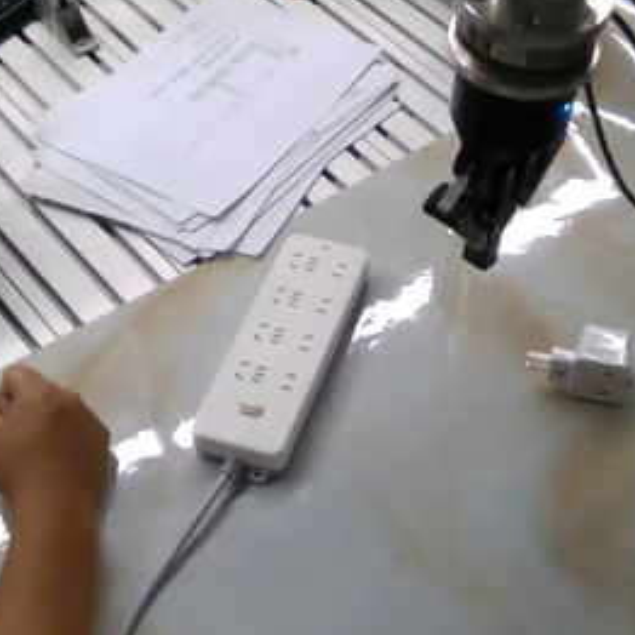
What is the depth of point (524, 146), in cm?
67.3
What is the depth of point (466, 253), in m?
0.783
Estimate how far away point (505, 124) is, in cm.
66.1
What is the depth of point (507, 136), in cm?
66.7
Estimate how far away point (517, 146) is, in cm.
67.2
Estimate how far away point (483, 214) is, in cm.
75.6
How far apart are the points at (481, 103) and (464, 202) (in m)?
0.070
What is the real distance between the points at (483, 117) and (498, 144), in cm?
1.9
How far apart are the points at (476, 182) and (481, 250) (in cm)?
8.5
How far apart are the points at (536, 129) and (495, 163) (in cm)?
4.3
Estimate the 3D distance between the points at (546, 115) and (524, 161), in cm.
6.4
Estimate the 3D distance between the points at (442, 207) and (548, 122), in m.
0.083
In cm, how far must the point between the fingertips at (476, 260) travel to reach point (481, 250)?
2.1
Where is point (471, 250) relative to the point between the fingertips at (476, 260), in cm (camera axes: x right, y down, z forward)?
-0.5, -0.4, -2.3
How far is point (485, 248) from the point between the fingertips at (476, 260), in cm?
2.5
